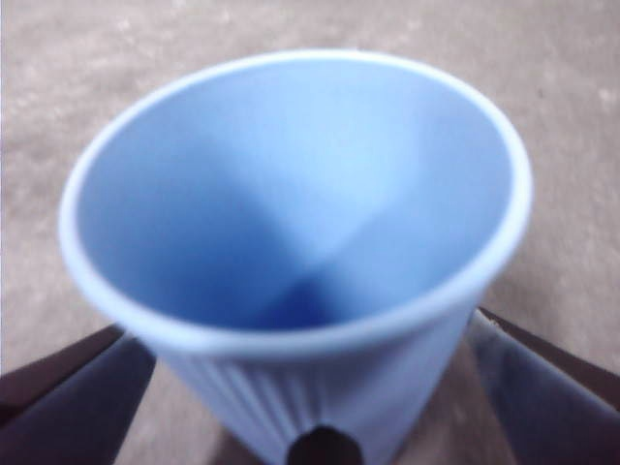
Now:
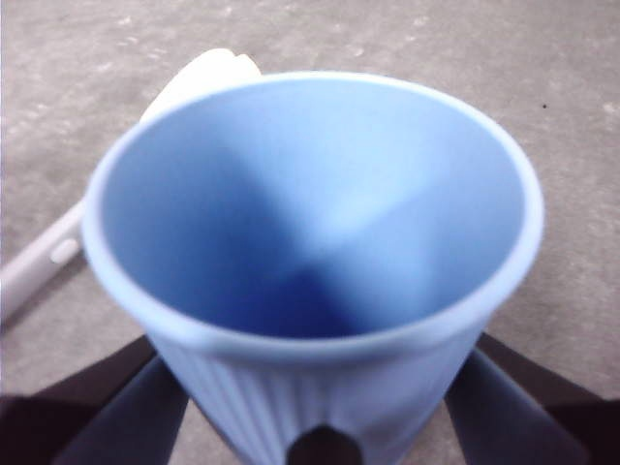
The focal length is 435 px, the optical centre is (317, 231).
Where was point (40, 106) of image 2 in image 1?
[31, 95]
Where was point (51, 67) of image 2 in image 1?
[46, 63]
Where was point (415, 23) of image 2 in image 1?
[409, 27]
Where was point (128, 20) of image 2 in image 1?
[126, 25]
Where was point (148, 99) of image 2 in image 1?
[141, 89]
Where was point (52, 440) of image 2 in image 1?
on the gripper
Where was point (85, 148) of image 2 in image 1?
[73, 131]
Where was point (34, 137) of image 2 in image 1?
[22, 121]
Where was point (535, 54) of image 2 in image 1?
[528, 50]
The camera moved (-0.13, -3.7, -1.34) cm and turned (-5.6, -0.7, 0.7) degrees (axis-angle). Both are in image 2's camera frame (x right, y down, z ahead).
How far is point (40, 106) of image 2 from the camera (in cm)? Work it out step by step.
Match in image 1: (31, 95)
Lens distortion: small
With the camera's turn undone = (31, 95) rotated by (5.6, 0.7, -0.7) degrees = (27, 52)
Disparity in y = 52 - 106 = -54 px
Pixels from centre = 52 - 231 = -179 px
Depth = (focal length · move down - pixels from centre · move ahead) / disparity = (435 · (-3.7) - (-179) · (-1.34)) / (-54) = (-1609.5 - 239.86) / (-54) = -1849.36 / (-54) = 34.2 cm
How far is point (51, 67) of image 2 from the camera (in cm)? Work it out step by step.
Match in image 1: (46, 63)
Lens distortion: small
With the camera's turn undone = (46, 63) rotated by (5.6, 0.7, -0.7) degrees = (39, 17)
Disparity in y = 17 - 67 = -50 px
Pixels from centre = 17 - 231 = -214 px
Depth = (focal length · move down - pixels from centre · move ahead) / disparity = (435 · (-3.7) - (-214) · (-1.34)) / (-50) = (-1609.5 - 286.76) / (-50) = -1896.26 / (-50) = 37.9 cm
